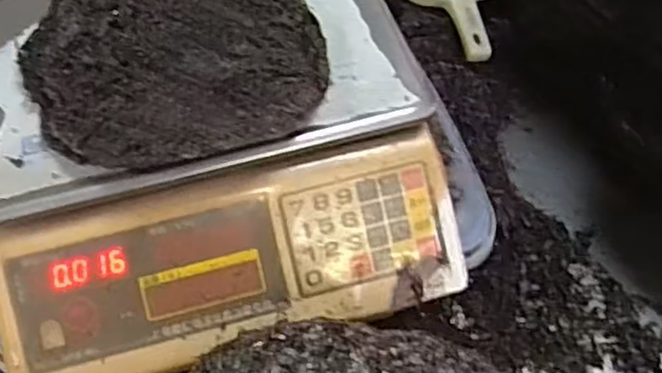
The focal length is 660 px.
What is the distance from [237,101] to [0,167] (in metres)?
0.164

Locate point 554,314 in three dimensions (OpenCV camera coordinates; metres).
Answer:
(0.213, 0.122, 0.672)

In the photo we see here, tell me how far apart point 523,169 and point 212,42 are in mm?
445

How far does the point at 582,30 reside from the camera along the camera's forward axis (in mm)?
779

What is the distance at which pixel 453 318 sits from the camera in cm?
64.9

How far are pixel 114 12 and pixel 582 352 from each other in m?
0.520

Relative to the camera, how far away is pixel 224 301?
0.454 metres

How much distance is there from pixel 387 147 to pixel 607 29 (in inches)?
16.07

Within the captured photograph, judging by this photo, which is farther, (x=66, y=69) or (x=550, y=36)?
(x=550, y=36)

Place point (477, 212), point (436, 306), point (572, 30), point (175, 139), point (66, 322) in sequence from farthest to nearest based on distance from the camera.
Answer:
point (572, 30) > point (436, 306) > point (477, 212) > point (66, 322) > point (175, 139)

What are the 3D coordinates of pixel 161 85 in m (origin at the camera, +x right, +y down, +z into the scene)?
(-0.114, -0.068, 0.429)

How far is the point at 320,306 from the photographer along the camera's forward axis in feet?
1.529

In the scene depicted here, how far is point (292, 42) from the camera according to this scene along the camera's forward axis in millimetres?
463

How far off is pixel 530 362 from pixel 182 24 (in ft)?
1.455

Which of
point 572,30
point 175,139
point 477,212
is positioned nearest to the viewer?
point 175,139

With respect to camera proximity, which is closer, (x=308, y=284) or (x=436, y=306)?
(x=308, y=284)

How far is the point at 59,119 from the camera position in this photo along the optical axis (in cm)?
41.2

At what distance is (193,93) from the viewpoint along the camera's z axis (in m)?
0.425

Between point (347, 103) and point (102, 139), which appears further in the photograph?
point (347, 103)

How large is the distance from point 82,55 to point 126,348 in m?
0.206

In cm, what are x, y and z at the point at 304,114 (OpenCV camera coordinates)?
(-1.7, -4.7, 42.1)

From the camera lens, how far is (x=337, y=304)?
468 mm

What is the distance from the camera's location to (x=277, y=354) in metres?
0.403
